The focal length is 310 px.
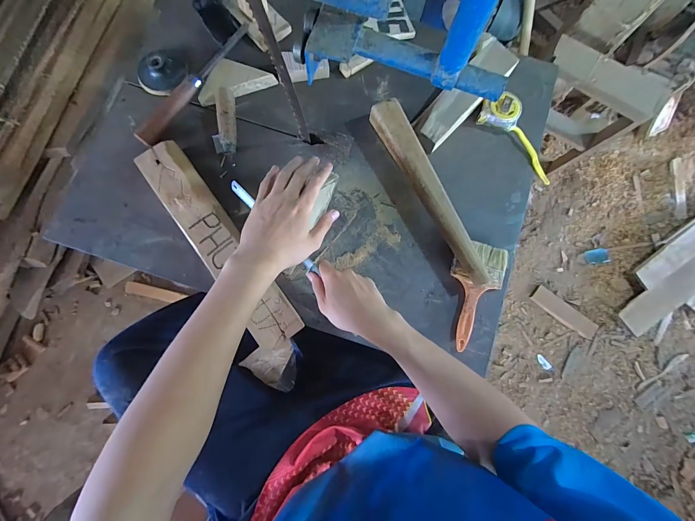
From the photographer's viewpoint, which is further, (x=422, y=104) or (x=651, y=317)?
(x=651, y=317)

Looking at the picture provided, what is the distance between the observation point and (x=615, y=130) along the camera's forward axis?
0.98 metres

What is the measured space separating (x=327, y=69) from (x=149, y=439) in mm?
617

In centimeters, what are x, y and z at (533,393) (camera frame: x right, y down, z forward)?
(75.3, 53.7, 123.8)

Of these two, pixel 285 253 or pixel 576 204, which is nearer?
pixel 285 253

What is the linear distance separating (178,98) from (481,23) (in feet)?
1.64

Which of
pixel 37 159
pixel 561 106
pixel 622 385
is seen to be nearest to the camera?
pixel 37 159

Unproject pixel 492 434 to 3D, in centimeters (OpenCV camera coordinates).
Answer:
(17.1, 20.5, 35.9)

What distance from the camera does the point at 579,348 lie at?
1.28m

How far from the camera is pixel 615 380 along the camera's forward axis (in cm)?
126.8

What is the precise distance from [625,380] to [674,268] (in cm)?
54.0

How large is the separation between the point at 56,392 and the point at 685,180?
274.5 centimetres

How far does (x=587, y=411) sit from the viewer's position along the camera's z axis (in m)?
1.24

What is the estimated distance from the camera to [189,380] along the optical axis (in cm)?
29.9

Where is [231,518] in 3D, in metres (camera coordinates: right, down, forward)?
(-0.169, 0.377, 0.446)

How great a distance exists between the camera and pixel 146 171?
1.666ft

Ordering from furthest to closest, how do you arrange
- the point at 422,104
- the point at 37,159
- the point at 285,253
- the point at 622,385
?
the point at 622,385
the point at 37,159
the point at 422,104
the point at 285,253

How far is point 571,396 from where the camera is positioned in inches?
49.15

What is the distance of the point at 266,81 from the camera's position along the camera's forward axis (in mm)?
570

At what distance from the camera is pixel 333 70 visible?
0.59 metres

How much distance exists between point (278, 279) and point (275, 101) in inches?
13.44

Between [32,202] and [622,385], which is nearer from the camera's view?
[32,202]

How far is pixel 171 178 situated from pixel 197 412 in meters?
0.39
